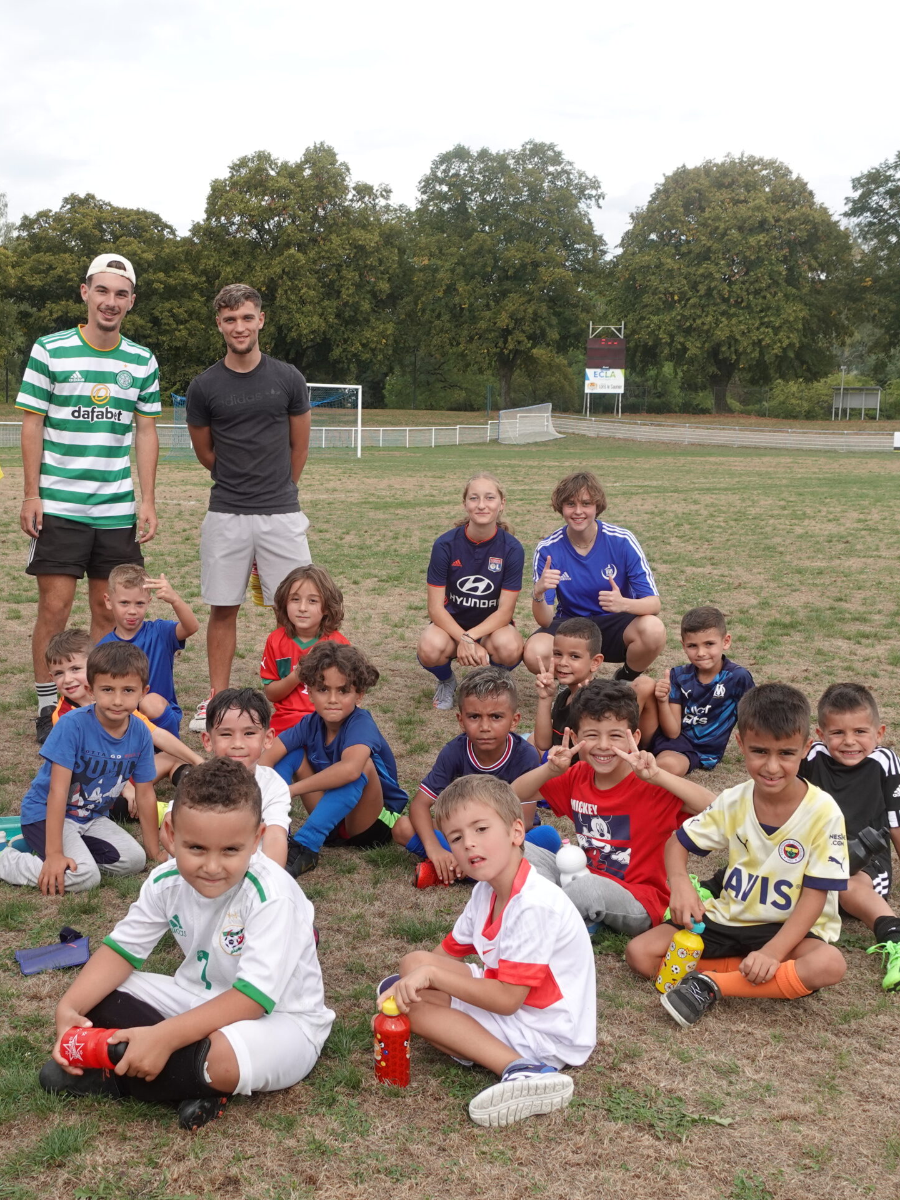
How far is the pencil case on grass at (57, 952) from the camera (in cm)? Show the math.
Endpoints: (14, 957), (89, 943)
True size ≈ 27.4 cm
Apparent size = √((89 − 14)² + (957 − 943)²) = 76 px
Focal length ≈ 1140 px
Distance = focal length × true size ÷ apparent size = 1140 × 27.4 ÷ 76 = 411.0 cm
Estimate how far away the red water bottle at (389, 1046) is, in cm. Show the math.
Endpoints: (391, 996), (391, 1085)
True size ≈ 26.5 cm
Apparent size = 1085 − 996 = 89 px
Distance = focal length × true size ÷ apparent size = 1140 × 26.5 ÷ 89 = 339.4 cm
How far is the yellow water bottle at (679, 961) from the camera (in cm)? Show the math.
Endpoints: (696, 922), (666, 992)
True size ≈ 26.3 cm
Apparent size = √((696 − 666)² + (992 − 922)²) = 76 px
Distance = focal length × true size ÷ apparent size = 1140 × 26.3 ÷ 76 = 394.5 cm
